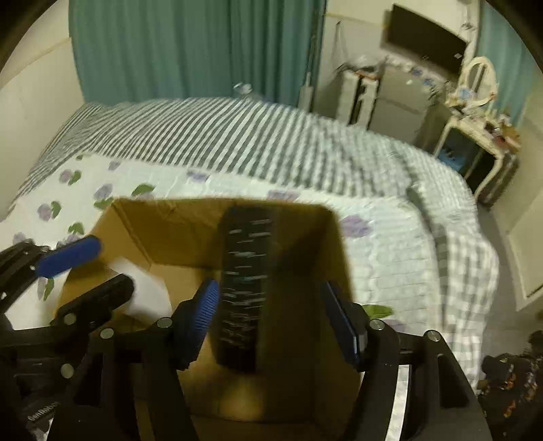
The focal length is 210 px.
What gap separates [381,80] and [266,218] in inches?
64.73

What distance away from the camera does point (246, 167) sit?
330mm

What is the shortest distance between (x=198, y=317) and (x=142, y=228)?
153 millimetres

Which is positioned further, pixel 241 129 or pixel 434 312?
pixel 241 129

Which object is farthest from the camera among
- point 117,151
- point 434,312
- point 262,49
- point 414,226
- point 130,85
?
point 262,49

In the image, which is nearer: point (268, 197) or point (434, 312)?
point (434, 312)

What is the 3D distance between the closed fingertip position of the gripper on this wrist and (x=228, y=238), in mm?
58

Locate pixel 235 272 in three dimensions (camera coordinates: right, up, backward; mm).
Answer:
(-29, -36, -164)

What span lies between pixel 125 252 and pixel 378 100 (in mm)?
1752

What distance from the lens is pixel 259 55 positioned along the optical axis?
1566mm

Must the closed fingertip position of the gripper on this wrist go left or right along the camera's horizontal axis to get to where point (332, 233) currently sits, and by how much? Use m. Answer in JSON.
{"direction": "right", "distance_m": 0.050}

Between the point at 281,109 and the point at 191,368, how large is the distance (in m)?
0.51

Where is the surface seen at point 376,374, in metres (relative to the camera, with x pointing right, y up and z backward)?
(0.032, -0.045, -0.046)

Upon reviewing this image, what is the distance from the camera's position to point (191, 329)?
0.07 m

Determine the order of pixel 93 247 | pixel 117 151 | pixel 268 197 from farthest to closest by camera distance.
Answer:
pixel 117 151 > pixel 268 197 > pixel 93 247

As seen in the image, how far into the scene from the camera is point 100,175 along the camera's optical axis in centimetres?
33.3

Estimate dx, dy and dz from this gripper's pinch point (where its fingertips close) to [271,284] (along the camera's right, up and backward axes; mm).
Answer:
(-1, -28, -100)

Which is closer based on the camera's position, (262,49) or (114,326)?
(114,326)

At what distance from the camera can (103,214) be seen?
15.5cm

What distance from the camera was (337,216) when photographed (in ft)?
0.54

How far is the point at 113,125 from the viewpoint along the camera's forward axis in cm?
41.6

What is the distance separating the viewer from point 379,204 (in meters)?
0.28

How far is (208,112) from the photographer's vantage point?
42.0 centimetres

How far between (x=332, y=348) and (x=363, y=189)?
0.25 m

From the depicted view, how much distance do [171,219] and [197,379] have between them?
164mm

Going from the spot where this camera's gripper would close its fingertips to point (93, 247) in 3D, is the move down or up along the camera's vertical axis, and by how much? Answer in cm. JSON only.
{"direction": "up", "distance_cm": 2.1}

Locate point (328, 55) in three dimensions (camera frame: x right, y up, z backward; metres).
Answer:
(0.516, 1.564, -1.364)
